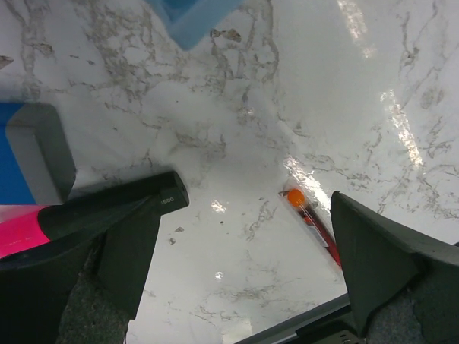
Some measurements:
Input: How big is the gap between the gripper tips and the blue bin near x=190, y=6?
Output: 11.3 centimeters
